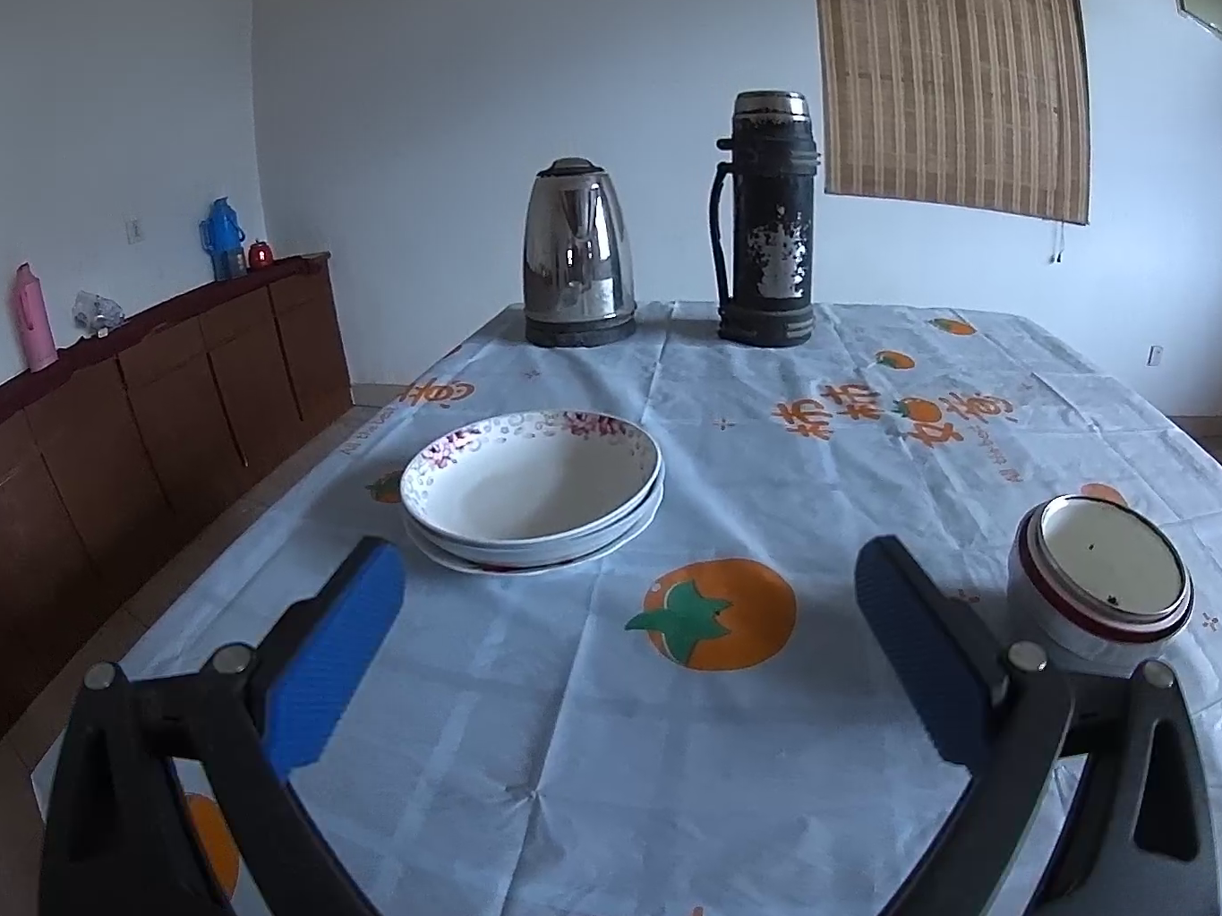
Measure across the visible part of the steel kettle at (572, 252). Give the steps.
Physical span ≈ 14.6 cm
Endpoints: (523, 254), (628, 250)
Span in the image = √((628 - 523)² + (254 - 250)²) = 105 px
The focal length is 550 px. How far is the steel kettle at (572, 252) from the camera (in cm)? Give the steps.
Depth = focal length · physical span / span in the image = 550 · 14.6 / 105 = 76.5 cm
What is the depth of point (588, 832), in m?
0.17
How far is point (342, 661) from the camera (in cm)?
7.9
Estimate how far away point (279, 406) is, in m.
2.01
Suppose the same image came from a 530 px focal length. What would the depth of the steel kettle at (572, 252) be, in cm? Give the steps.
Depth = focal length · physical span / span in the image = 530 · 14.6 / 105 = 73.7 cm
